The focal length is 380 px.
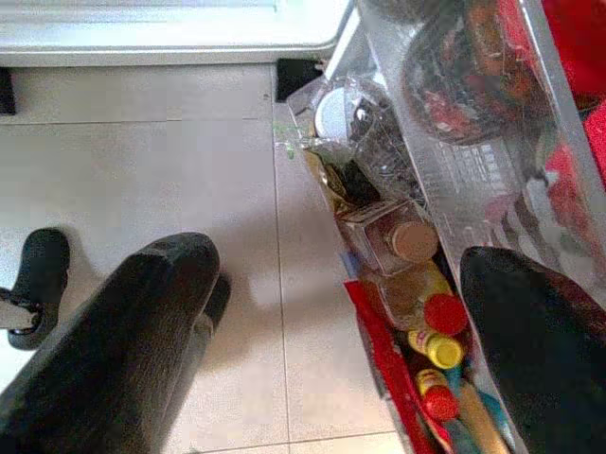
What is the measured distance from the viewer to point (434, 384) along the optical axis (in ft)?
1.32

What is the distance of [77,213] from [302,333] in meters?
0.45

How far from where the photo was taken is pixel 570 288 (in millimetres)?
73

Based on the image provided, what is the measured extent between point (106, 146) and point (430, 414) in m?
0.62

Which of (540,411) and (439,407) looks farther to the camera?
(439,407)

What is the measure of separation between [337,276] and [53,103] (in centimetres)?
56.5

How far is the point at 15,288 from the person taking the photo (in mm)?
594

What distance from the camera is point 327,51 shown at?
62.9cm

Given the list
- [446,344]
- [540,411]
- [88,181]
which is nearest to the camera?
[540,411]

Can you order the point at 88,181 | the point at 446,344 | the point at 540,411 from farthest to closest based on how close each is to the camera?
the point at 88,181
the point at 446,344
the point at 540,411

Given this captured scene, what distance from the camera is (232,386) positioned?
27.53 inches

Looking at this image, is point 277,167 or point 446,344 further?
point 277,167

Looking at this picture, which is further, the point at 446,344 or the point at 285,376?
the point at 285,376

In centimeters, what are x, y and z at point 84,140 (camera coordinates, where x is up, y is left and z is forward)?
(14.1, 36.6, 64.2)

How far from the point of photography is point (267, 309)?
2.283ft

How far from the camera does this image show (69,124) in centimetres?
63.7

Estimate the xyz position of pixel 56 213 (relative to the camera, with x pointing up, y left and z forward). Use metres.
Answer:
(0.018, 0.415, 0.644)

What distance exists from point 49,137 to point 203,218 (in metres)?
0.28

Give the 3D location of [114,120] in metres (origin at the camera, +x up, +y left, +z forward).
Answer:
(0.175, 0.319, 0.647)

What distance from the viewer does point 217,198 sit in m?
0.68

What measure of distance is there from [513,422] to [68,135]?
733mm

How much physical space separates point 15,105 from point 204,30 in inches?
13.15

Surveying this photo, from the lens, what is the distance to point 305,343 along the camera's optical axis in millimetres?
708
